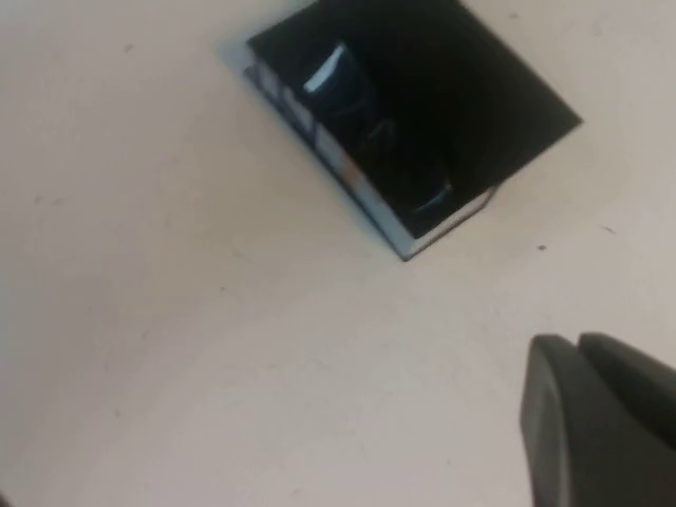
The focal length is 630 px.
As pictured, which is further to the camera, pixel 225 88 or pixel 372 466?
pixel 225 88

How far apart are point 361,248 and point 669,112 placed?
0.24 m

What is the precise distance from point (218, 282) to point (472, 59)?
0.686ft

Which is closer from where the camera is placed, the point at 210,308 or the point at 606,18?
the point at 210,308

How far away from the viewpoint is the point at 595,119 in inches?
17.15

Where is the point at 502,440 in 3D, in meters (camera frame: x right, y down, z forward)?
(0.099, 0.103, 0.364)

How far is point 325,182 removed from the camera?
407mm

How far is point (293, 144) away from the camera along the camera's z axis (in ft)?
1.36

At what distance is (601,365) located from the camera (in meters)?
0.10

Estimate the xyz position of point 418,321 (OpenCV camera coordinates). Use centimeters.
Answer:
(5.4, 3.7, 38.3)

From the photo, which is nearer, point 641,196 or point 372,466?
point 372,466

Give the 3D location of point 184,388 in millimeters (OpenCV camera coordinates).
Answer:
(-82, 73, 362)

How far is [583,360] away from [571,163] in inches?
13.88

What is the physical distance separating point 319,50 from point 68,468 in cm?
28.2

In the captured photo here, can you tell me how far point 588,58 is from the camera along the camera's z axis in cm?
45.2

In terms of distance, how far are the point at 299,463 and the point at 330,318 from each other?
84 millimetres

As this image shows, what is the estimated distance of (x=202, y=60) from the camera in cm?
42.8

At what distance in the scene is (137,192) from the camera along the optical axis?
1.297ft

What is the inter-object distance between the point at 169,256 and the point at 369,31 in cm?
18.7

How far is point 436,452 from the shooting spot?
1.182 ft

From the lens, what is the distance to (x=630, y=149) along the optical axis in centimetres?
43.0
